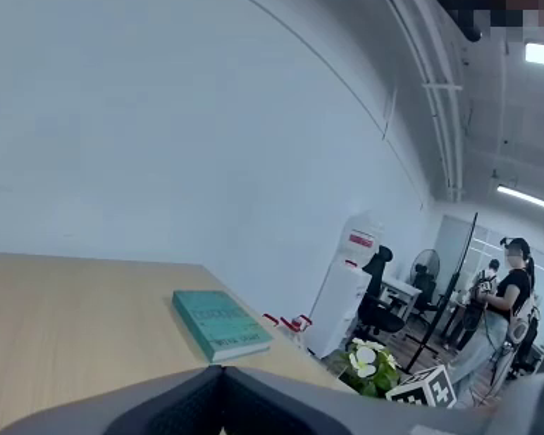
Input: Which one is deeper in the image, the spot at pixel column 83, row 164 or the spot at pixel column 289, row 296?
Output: the spot at pixel column 289, row 296
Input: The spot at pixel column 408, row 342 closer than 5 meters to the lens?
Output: yes
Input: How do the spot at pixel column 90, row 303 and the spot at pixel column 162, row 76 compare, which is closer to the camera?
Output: the spot at pixel column 90, row 303
